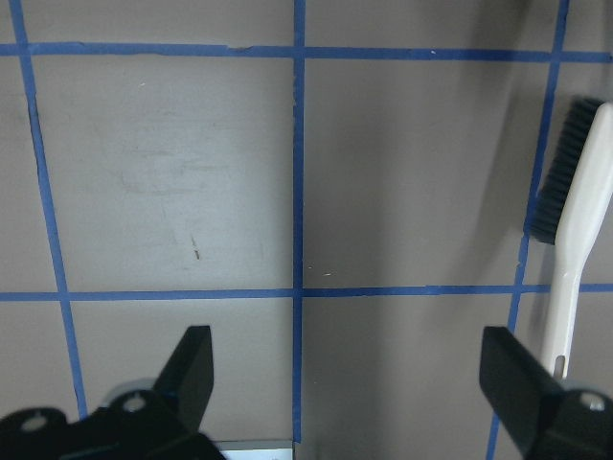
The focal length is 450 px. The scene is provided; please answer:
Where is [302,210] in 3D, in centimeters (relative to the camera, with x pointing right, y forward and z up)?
(-1.2, 44.2, 1.8)

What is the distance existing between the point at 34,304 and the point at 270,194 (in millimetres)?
267

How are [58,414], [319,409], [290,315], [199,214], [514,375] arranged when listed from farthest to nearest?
[319,409], [290,315], [199,214], [514,375], [58,414]

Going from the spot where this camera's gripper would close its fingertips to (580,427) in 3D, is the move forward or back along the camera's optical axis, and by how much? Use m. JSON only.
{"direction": "back", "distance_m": 0.069}

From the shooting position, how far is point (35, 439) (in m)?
0.087

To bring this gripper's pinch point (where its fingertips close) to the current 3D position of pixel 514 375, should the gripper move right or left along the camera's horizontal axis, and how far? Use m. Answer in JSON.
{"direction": "right", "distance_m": 0.042}

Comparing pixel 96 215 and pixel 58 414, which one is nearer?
pixel 58 414

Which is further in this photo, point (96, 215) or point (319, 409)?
point (319, 409)

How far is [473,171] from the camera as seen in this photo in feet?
1.446

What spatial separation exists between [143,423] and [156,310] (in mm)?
397

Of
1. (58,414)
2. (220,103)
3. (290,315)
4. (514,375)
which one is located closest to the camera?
(58,414)

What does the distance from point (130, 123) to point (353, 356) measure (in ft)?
1.084

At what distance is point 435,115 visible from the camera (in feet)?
1.386

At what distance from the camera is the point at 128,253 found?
444mm

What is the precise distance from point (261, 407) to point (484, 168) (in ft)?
1.160

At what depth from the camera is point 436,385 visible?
51.5cm

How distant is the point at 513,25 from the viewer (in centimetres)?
40.2

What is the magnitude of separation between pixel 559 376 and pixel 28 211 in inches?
20.77

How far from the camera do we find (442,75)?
1.351ft

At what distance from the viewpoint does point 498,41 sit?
406mm

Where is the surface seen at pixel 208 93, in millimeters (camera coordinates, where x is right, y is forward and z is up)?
(-95, 403, 122)

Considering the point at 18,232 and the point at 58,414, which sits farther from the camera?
the point at 18,232

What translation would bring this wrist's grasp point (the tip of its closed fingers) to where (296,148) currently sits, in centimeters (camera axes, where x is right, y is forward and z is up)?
(-2.8, 26.4, 11.5)

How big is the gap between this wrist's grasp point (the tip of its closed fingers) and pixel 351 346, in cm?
34.6

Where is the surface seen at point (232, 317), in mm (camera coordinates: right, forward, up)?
(-86, 472, -94)

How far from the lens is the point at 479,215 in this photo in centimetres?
45.6

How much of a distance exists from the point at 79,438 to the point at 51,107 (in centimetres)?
38.6
